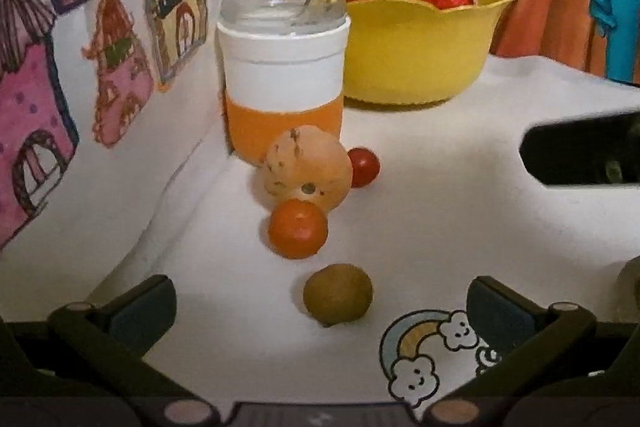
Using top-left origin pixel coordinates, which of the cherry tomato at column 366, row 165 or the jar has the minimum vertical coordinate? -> The jar
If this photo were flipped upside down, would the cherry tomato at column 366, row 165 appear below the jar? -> No
